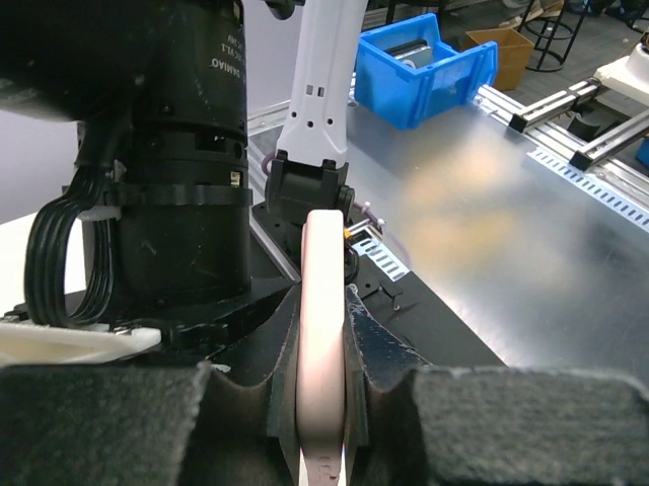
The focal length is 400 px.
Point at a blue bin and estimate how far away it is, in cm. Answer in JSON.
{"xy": [407, 95], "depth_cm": 63.6}
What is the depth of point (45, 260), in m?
0.09
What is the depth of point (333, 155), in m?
0.38
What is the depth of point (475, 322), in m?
0.45
